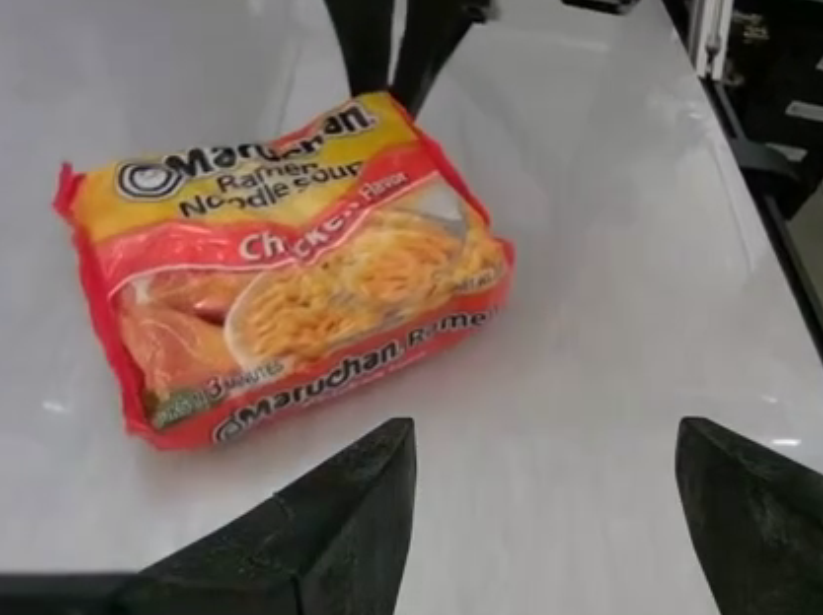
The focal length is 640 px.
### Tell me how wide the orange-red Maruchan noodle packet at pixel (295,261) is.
13 cm.

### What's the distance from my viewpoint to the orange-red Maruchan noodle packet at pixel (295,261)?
20 cm.

